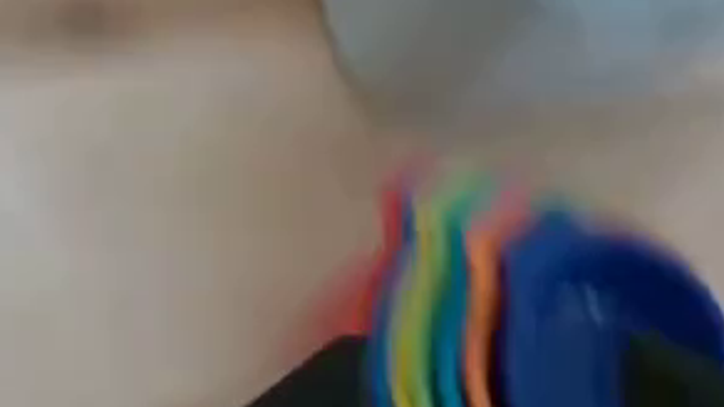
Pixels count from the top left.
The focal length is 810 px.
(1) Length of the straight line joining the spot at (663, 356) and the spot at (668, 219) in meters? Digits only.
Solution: 0.179
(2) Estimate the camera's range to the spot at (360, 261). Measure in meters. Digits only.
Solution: 0.214
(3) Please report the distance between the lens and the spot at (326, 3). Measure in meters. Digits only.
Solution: 0.234
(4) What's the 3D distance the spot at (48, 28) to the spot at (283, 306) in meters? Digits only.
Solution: 0.090
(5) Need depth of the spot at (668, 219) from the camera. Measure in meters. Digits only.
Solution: 0.259
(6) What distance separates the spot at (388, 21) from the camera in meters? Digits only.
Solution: 0.210
